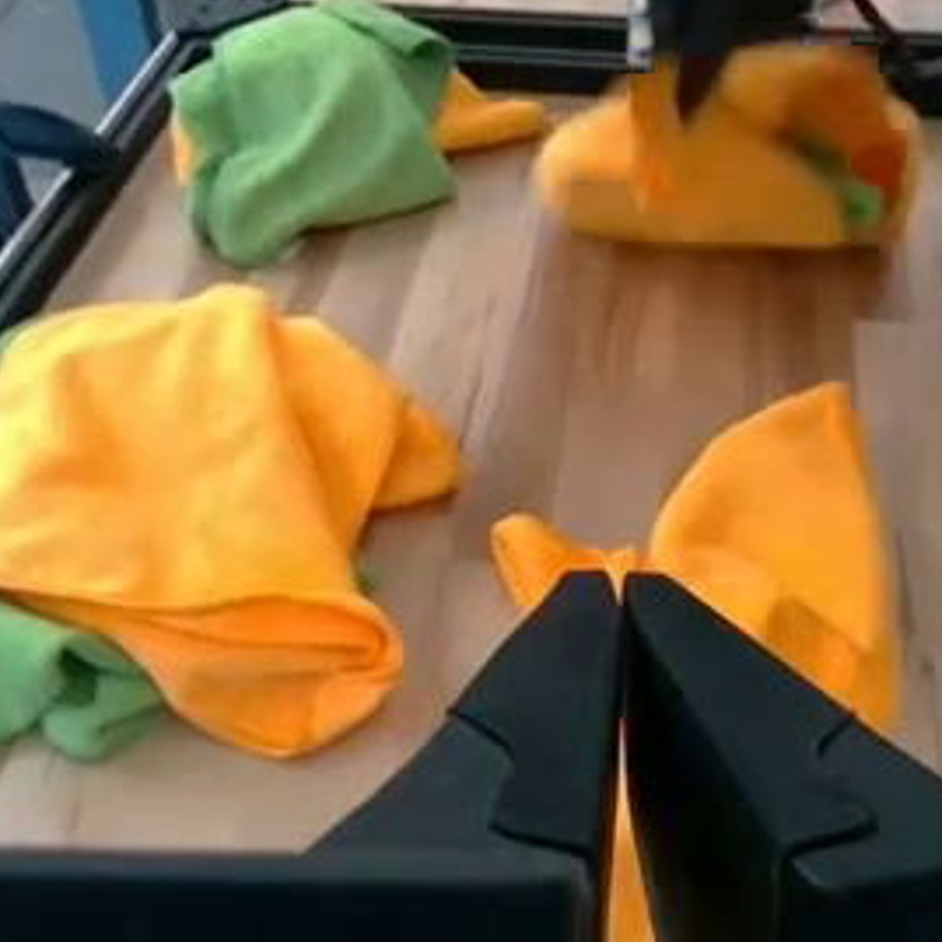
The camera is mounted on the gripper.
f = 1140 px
Of the right or left border of the picture, which does the orange cloth seen at (190,439) sit away from?
Answer:
right
Is the pixel column number of the orange cloth seen at (190,439) lower than that of the image's centre column?
Answer:
yes
